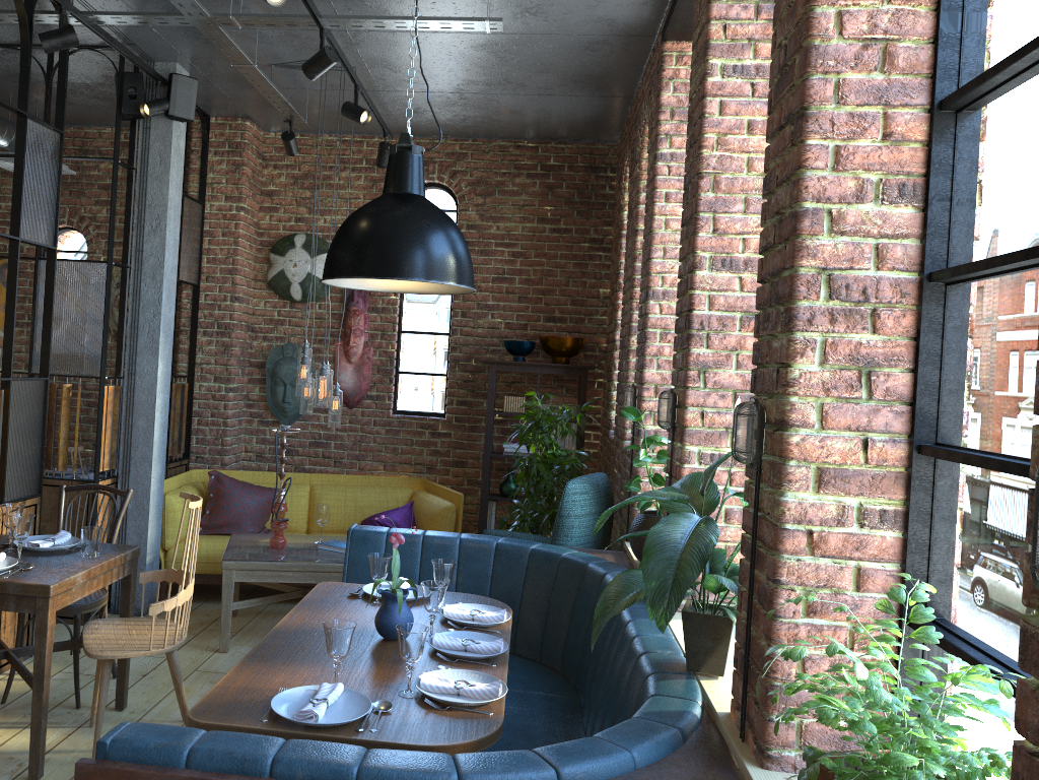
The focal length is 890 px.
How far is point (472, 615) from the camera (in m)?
3.354
